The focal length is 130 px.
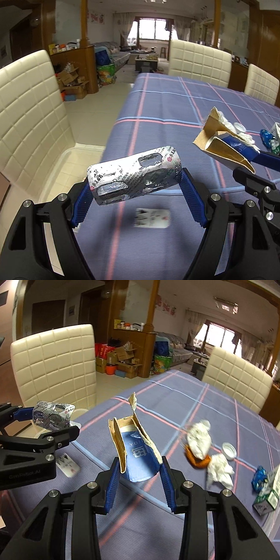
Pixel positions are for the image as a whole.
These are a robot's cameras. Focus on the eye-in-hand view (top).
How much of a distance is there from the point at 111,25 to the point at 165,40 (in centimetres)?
237.1

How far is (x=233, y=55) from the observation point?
1.512 meters

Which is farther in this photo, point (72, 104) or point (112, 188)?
point (72, 104)

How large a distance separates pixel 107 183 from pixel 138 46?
246.28 inches

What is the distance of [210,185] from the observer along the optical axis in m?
0.178

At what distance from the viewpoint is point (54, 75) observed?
390 millimetres

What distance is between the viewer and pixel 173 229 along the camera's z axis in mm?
133

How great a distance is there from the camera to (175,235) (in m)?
0.127

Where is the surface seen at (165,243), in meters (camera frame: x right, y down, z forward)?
(0.030, 0.122, 0.120)

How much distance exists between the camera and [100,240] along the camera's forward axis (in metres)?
0.119

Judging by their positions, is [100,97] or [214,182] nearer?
[214,182]

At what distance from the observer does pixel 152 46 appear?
15.681ft

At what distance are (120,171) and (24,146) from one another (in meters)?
0.421

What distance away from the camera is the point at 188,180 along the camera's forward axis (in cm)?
9.3

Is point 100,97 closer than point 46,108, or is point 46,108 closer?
point 46,108

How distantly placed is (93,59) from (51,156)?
1990 millimetres

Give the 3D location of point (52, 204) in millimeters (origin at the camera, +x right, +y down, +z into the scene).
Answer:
(-53, 40, 62)
